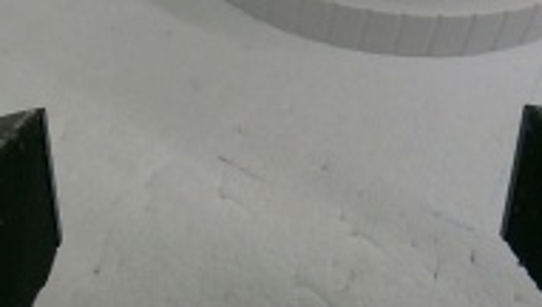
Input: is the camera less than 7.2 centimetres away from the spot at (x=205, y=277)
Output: no
